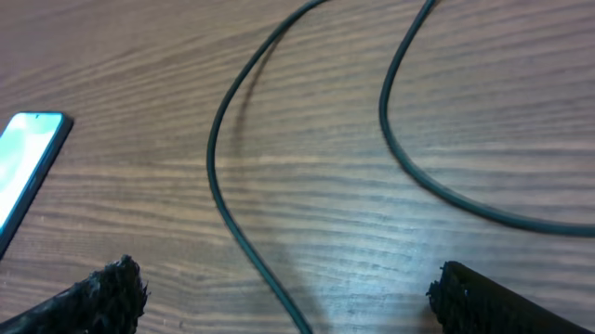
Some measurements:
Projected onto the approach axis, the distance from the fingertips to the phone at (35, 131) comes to 17.3cm.
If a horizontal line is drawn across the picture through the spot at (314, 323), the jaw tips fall above it.
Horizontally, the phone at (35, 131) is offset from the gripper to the left.
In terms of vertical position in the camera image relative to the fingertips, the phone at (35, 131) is further up.
